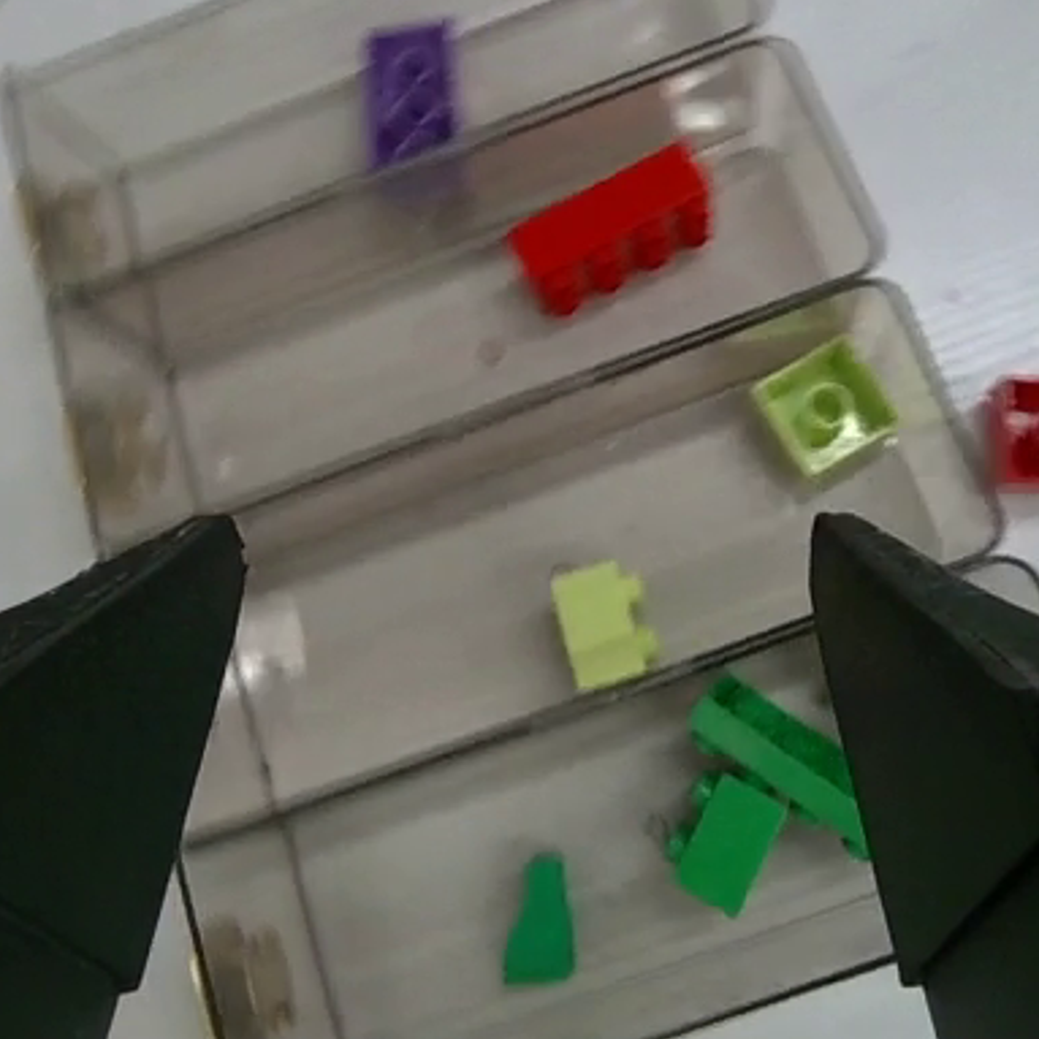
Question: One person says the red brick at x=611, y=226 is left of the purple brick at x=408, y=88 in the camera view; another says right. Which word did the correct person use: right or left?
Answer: right

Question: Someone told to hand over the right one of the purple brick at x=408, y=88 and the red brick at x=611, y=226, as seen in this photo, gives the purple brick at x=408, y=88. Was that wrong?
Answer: yes

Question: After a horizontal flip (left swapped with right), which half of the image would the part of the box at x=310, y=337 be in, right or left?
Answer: right

